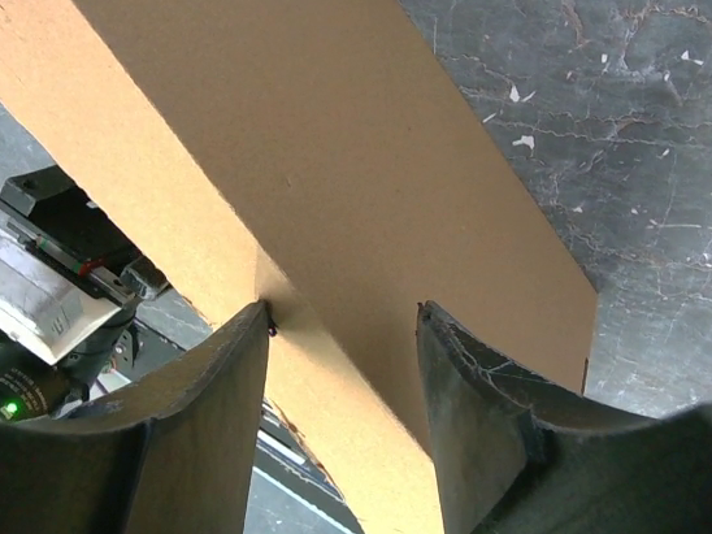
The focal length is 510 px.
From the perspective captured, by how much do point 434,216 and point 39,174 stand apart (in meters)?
0.225

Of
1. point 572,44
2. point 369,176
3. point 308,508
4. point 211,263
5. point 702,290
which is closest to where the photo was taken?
point 211,263

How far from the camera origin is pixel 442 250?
0.195 metres

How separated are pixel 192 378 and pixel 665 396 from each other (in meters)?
0.310

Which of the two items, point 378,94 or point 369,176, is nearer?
point 369,176

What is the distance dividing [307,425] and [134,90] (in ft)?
0.387

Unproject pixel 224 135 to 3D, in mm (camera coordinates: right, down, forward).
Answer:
(-36, -36, 139)

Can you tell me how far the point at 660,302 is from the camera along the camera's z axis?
27.7cm

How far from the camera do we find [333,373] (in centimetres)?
14.8

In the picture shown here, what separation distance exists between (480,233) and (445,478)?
0.133 m

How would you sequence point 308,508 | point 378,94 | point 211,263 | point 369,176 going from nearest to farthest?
point 211,263 < point 369,176 < point 378,94 < point 308,508

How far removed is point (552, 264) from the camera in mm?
262

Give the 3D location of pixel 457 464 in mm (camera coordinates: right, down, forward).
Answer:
(19, 37, 97)

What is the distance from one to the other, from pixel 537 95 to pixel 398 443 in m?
0.187

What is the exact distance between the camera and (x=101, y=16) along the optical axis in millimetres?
125

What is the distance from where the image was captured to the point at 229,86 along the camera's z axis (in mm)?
147

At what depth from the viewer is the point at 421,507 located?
0.525 ft

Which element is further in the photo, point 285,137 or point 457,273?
point 457,273

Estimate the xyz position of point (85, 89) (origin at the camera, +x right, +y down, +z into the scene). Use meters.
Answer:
(-0.075, -0.049, 0.137)

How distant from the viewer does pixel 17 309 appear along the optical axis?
0.215 metres

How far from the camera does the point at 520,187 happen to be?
10.72 inches

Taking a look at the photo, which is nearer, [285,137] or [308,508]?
[285,137]

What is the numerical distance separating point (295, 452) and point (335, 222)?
429 mm
